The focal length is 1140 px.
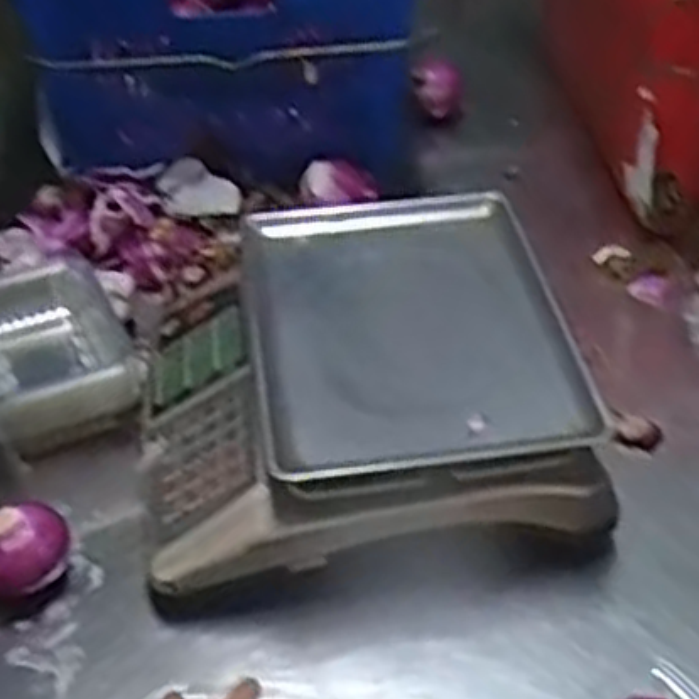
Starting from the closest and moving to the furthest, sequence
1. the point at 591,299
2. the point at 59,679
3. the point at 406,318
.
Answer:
the point at 59,679 < the point at 406,318 < the point at 591,299

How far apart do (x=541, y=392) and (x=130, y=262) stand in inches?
19.27

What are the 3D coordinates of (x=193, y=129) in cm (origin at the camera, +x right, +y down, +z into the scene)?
(-16.1, -22.8, 118.3)

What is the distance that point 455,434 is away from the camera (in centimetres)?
80.7

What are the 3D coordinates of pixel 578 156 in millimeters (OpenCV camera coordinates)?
(272, -230, 1340)

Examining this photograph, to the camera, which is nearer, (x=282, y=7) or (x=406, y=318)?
(x=406, y=318)

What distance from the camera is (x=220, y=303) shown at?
3.293 feet

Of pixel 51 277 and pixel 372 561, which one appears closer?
pixel 372 561

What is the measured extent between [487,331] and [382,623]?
0.240 m

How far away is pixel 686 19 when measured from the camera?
1.032 m

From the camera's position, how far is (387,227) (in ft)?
3.299

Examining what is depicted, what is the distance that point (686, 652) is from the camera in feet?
2.553

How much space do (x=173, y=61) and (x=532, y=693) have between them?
2.238 feet

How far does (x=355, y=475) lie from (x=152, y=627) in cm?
18.2

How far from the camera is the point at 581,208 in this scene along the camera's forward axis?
1294 mm

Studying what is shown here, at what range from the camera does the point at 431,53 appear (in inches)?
54.35

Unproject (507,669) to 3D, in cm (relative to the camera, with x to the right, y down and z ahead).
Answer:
(10.9, 22.0, 77.9)

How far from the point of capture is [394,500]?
804 millimetres

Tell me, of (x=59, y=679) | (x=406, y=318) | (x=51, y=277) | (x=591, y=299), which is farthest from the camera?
(x=591, y=299)

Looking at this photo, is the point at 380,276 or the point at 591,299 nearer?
the point at 380,276

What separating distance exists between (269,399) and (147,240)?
35.2cm

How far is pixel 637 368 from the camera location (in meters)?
1.097

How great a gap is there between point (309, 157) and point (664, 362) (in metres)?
0.449
